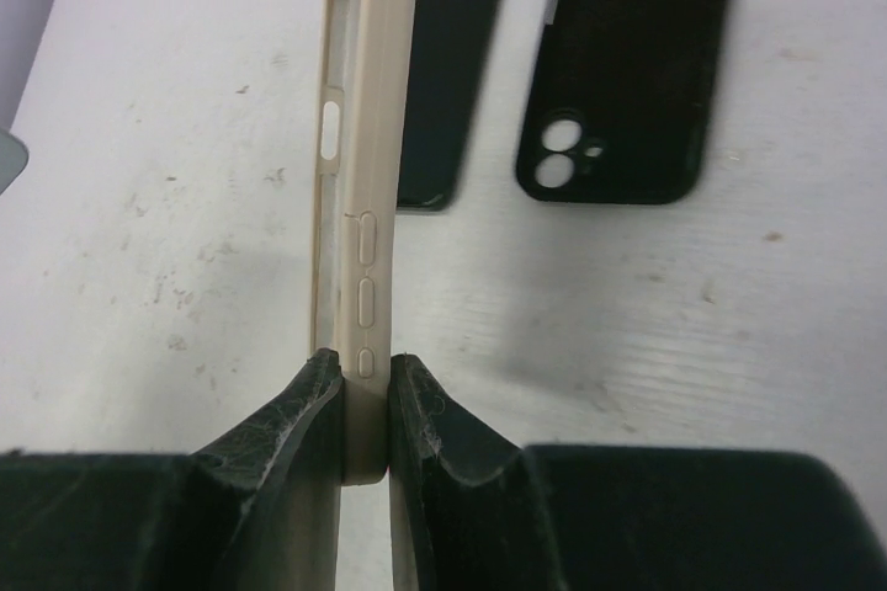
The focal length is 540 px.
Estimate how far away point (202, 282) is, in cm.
37.3
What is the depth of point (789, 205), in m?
0.19
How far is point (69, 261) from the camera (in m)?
0.49
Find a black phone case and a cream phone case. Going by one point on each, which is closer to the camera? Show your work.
Black phone case: pixel (628, 49), depth ≈ 23.3 cm
Cream phone case: pixel (367, 36), depth ≈ 11.2 cm
Comparison: 11.2 < 23.3
Closer to the camera: cream phone case
